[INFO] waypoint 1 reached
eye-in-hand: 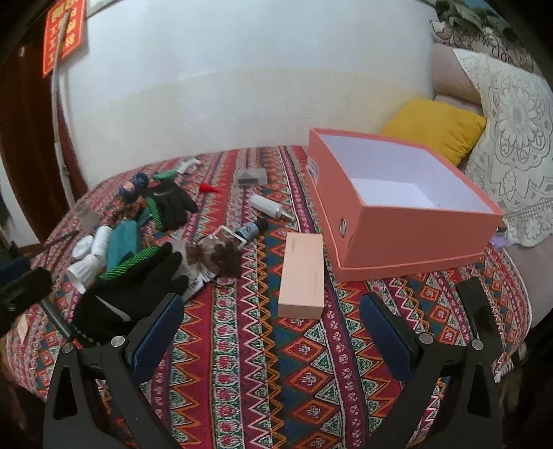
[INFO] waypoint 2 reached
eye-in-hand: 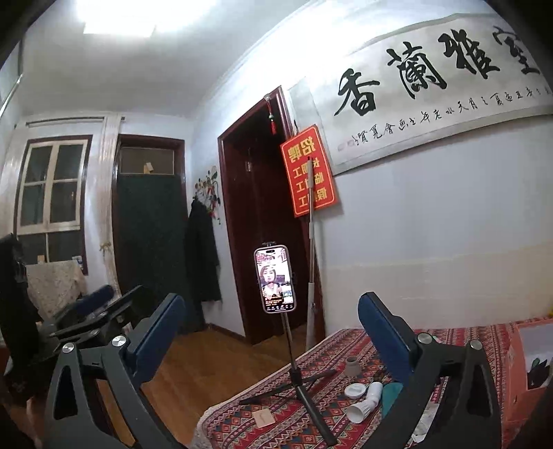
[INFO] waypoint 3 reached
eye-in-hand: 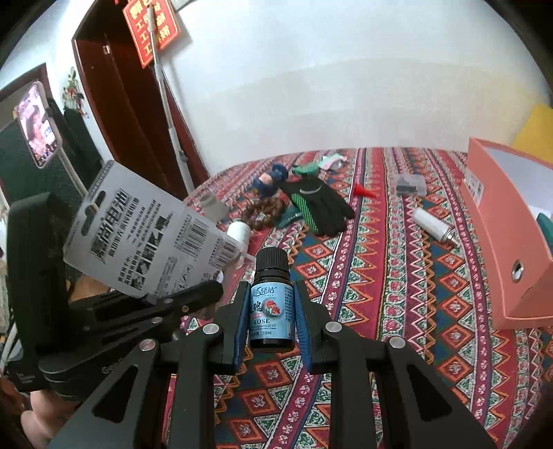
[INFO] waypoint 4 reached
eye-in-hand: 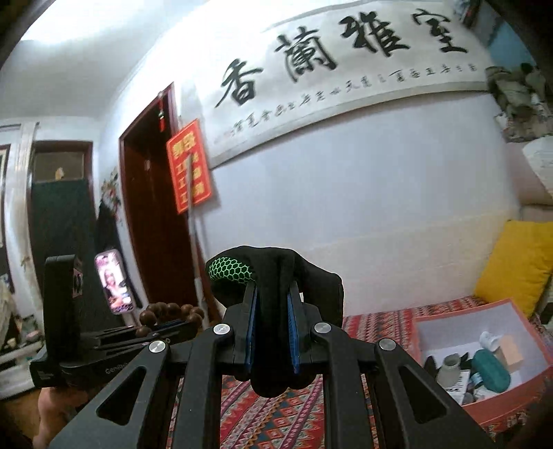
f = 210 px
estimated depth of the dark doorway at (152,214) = 174 cm
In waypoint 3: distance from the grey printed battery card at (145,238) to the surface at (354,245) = 30 cm
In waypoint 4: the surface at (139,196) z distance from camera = 168 cm
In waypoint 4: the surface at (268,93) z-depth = 89 cm
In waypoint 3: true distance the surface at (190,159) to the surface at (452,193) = 108 cm
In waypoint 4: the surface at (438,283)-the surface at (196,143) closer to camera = the surface at (438,283)
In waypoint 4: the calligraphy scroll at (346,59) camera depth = 70 cm
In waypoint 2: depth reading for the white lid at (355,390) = 47 cm
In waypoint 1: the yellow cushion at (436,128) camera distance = 51 cm
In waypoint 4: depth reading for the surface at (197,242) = 120 cm
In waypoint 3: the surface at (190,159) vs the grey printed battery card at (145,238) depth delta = 87 cm
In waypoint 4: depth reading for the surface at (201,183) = 112 cm
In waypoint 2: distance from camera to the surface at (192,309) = 232 cm
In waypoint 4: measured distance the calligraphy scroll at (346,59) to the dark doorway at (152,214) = 190 cm
